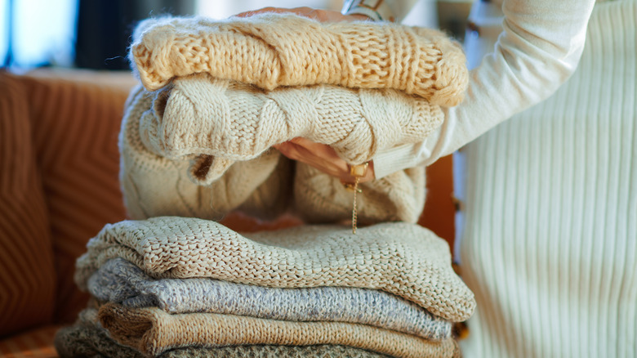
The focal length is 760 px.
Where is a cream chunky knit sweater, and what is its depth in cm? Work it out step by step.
Location: (279, 114)
Edge pixels: (122, 132), (463, 92)
Span in the image = sqrt((463 - 122)^2 + (132 - 92)^2) = 343 px
Real span: about 33.6 cm
Distance from the camera = focal length * real span / span in the image = 760 * 33.6 / 343 = 74.4 cm
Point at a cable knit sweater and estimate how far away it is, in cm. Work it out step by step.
Location: (301, 55)
Edge pixels: (132, 43), (465, 68)
Span in the image = sqrt((465 - 132)^2 + (68 - 43)^2) = 334 px
Real span: about 32.0 cm
Distance from the camera = focal length * real span / span in the image = 760 * 32.0 / 334 = 72.8 cm
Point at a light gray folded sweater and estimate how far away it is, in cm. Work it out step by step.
Location: (265, 300)
Edge pixels: (88, 283), (451, 324)
Span in the image = sqrt((451 - 88)^2 + (324 - 283)^2) = 365 px
Real span: about 36.2 cm
Distance from the camera = focal length * real span / span in the image = 760 * 36.2 / 365 = 75.4 cm
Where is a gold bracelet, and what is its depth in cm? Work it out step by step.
Location: (354, 188)
Edge pixels: (352, 232), (358, 164)
Span in the image = sqrt((358 - 352)^2 + (232 - 164)^2) = 68 px
Real span: about 7.5 cm
Distance from the camera = focal length * real span / span in the image = 760 * 7.5 / 68 = 83.8 cm
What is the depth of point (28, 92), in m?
1.215
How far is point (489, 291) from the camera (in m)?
0.931
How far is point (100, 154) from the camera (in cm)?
127.7
